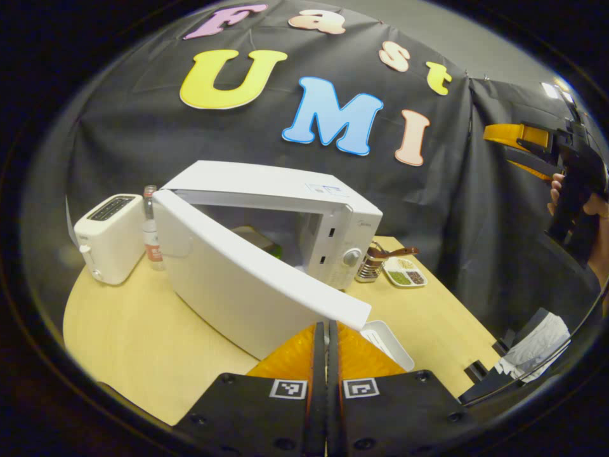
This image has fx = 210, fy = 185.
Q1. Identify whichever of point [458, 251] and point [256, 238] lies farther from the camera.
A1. Point [458, 251]

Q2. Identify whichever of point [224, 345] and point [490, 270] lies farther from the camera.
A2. Point [490, 270]

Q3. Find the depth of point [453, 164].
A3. 81.5 centimetres

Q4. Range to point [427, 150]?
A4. 79.9 centimetres

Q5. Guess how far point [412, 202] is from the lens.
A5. 90.4 centimetres

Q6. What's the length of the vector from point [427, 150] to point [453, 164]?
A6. 19.2 centimetres

